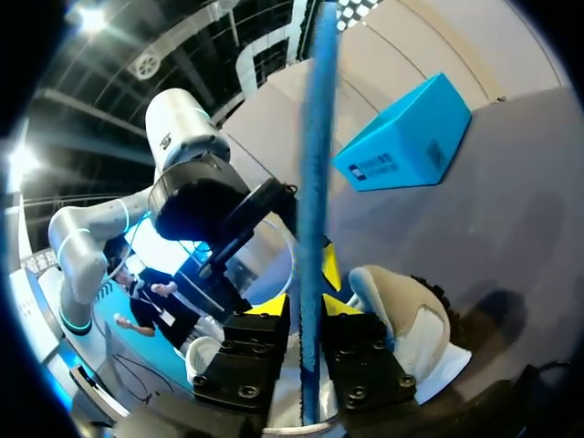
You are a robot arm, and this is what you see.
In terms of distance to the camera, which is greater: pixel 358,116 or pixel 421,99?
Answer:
pixel 358,116
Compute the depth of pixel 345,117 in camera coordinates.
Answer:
approximately 1.69 meters
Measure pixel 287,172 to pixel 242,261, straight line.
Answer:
approximately 1.10 meters
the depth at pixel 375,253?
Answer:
approximately 0.31 meters
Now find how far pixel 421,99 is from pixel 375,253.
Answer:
approximately 0.31 meters
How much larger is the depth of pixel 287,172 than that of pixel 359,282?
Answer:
approximately 1.67 meters
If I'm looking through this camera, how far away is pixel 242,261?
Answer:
approximately 2.05 meters
